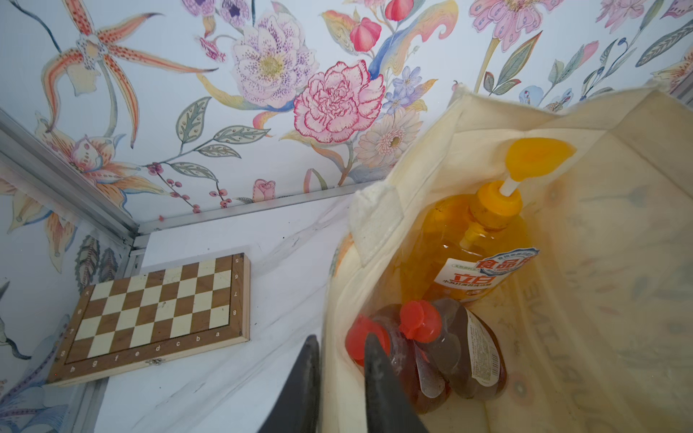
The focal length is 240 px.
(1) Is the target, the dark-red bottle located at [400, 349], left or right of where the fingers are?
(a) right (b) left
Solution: (a)
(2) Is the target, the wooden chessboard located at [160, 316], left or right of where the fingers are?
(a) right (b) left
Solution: (b)
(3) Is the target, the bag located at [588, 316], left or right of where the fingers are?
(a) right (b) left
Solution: (a)
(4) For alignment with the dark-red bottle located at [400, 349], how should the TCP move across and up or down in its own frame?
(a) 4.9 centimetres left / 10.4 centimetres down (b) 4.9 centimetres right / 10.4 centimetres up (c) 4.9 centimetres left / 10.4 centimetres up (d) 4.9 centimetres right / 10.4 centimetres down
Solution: (d)
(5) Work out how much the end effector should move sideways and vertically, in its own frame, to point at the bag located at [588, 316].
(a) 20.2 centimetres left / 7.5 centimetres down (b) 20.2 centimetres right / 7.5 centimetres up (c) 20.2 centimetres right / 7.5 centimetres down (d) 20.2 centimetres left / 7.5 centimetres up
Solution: (c)
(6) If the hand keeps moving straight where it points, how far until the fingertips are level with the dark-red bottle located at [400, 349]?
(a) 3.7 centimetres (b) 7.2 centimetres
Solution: (b)
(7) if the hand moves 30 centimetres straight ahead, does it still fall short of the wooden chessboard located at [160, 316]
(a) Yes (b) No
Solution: (b)
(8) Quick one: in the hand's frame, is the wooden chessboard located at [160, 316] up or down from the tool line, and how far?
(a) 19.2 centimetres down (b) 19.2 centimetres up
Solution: (a)
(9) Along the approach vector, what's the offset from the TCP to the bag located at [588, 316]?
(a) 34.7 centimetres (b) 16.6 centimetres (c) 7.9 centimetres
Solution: (c)
